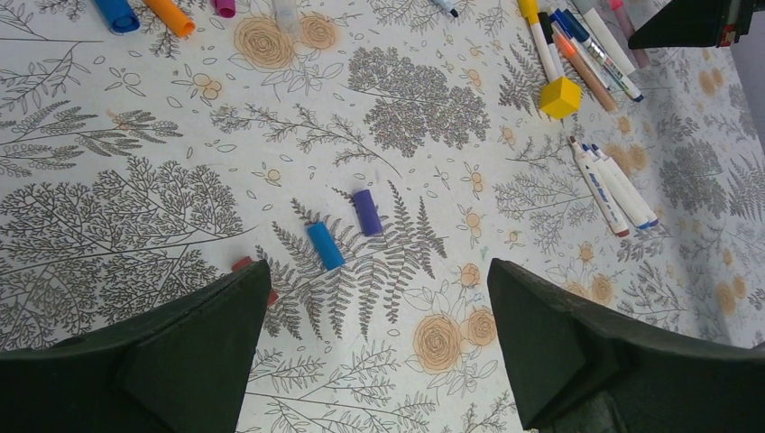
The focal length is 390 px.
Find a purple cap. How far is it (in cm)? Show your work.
Pixel: (362, 198)
Endpoints: (359, 191), (374, 234)
Span in the image = sqrt((374 - 359)^2 + (234 - 191)^2) = 46 px
Actual span ≈ 3.1 cm
Distance from the camera = focal length * actual span / span in the image = 390 * 3.1 / 46 = 26.3 cm
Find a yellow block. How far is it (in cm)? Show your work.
Pixel: (561, 92)
Endpoints: (542, 108), (580, 88)
Span in the image = sqrt((580 - 542)^2 + (108 - 88)^2) = 43 px
Actual span ≈ 3.9 cm
Distance from the camera = focal length * actual span / span in the image = 390 * 3.9 / 43 = 35.4 cm
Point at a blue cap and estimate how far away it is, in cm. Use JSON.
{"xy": [577, 31], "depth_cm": 40.8}
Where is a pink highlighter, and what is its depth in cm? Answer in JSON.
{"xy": [644, 65], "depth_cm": 47.5}
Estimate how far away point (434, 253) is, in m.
0.287
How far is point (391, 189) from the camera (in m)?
0.281
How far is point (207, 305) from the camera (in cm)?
9.7
